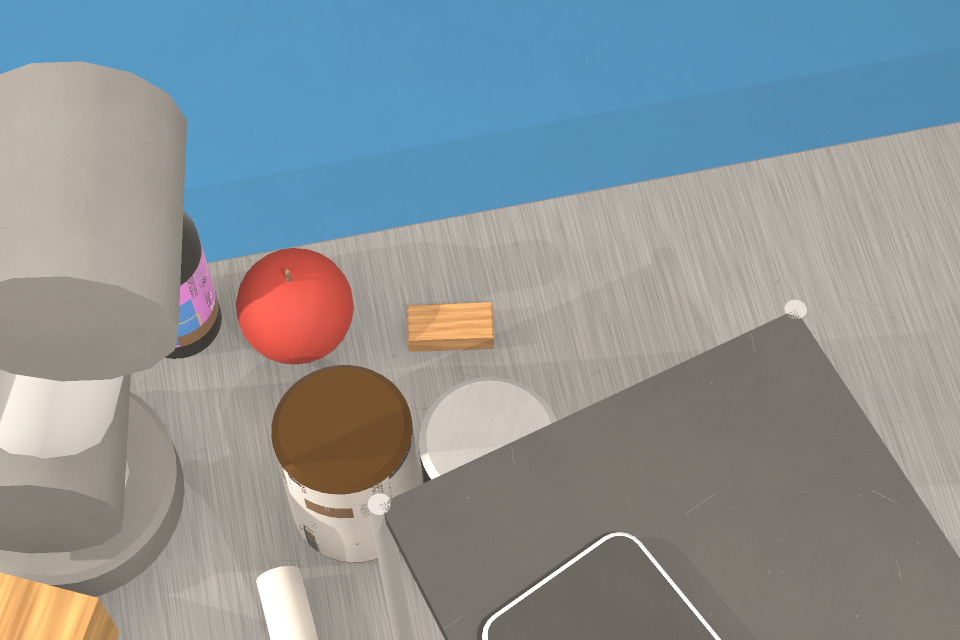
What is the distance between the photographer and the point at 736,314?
1116 mm

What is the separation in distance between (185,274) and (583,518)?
1.255 feet

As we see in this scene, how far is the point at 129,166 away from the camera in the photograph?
2.522 ft

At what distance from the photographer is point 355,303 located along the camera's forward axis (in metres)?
1.125

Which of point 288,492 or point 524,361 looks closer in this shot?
point 288,492

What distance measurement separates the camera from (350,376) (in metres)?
0.980

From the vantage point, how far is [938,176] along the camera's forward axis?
3.802 feet

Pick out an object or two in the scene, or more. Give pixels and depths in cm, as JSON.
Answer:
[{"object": "block", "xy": [450, 326], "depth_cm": 109.7}]

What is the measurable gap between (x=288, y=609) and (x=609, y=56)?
1.224 m

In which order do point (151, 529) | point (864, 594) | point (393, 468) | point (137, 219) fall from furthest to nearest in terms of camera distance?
point (151, 529), point (393, 468), point (137, 219), point (864, 594)

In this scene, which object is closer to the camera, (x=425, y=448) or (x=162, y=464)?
(x=425, y=448)

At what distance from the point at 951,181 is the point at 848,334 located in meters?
0.130

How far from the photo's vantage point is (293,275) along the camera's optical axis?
1.062 m

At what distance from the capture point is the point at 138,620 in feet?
3.393

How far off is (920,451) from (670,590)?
1.344 ft

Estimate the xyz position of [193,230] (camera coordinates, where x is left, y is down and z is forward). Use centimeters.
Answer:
(16.0, -5.0, 103.7)

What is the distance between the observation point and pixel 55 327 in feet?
2.527

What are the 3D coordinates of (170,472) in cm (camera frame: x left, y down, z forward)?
(17.4, 8.5, 103.9)
